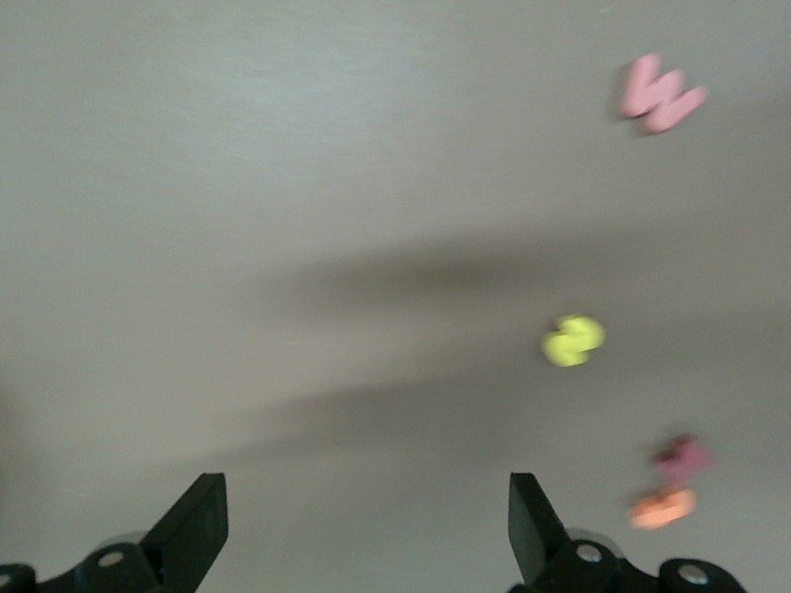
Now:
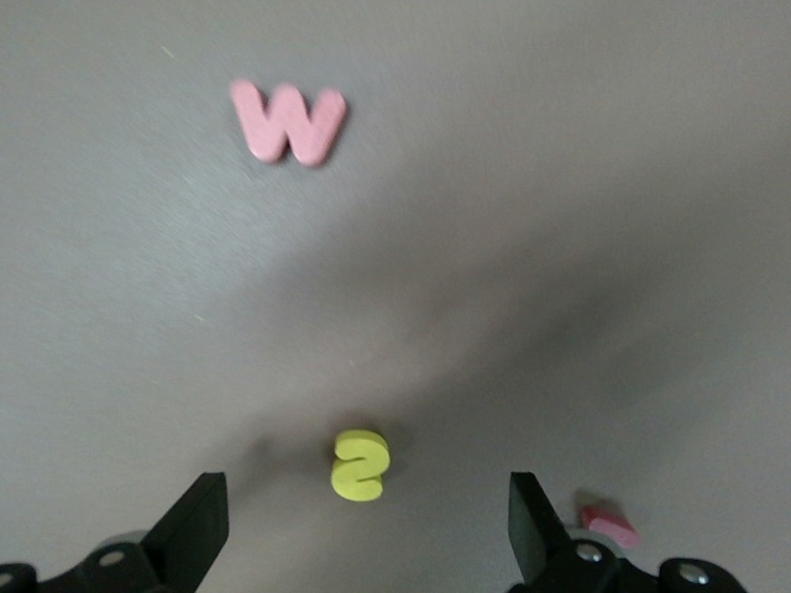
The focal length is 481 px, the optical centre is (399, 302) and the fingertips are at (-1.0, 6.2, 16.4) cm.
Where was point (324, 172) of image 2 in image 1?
[655, 139]
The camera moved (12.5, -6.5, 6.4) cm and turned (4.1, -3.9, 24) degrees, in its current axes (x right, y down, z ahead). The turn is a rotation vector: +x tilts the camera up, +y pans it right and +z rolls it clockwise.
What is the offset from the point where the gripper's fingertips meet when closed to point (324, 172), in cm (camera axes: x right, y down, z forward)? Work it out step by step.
In image 1: (655, 139)
Lens distortion: small
Without the rotation = (655, 139) rotated by (-4.1, 3.9, -24) degrees = (606, 75)
Disparity in x = 606 − 324 = 282 px
Pixels from centre = 606 − 399 = 207 px
Depth = (focal length × move right − pixels from centre × move ahead) / disparity = (481 × 12.5 − 207 × 6.4) / 282 = (6012.5 − 1324.8) / 282 = 4687.7 / 282 = 16.6 cm
Right of the camera = (x − centre x) × depth / focal length = (324 − 399) × 16.6 / 481 = -2.6 cm
Down from the camera = (y − centre y) × depth / focal length = (172 − 302) × 16.6 / 481 = -4.5 cm
Offset = (right, down, depth) − fingertips = (-2.6, -4.5, 16.6) − (-1.0, 6.2, 16.4) = (-1.6, -10.7, 0.2) cm
Between the fingers? no
